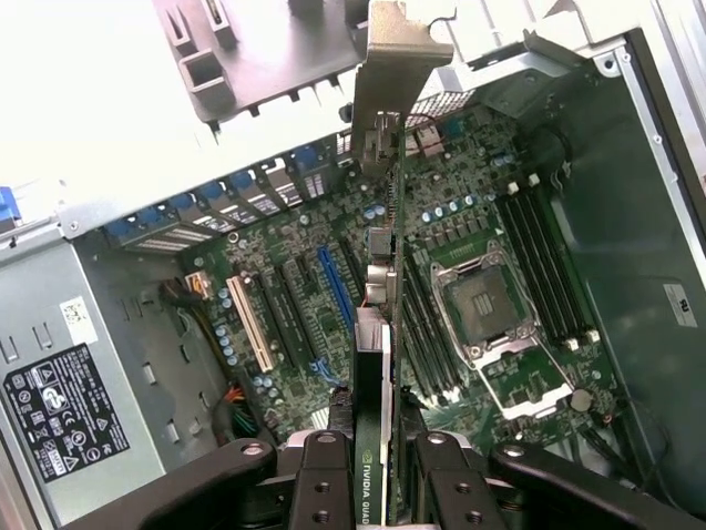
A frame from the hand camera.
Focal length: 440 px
Give the depth of pixel (292,309) relative to the camera. Answer in m. Roughly is fine.
Answer: 0.39m
What's the camera's distance to pixel (410,254), in m? Roughly is fine.
Answer: 0.39m
Could you tell me how far apart pixel (625,60) and pixel (84,420) really are, in m? Roughly is fine.
Answer: 0.36m
How far is pixel (84,420) from me, looking through this camera, in m? Roughly is fine.
Answer: 0.24m
how far is pixel (292,309) from pixel (600,319) in real life
Answer in m. Roughly is fine.
Answer: 0.28m
Pixel (102,297) or pixel (600,319): which one is nearer the camera?
Answer: pixel (102,297)
How far does pixel (625,60) lie from the point of view of this shot, in m? Roughly is fine.
Answer: 0.25m
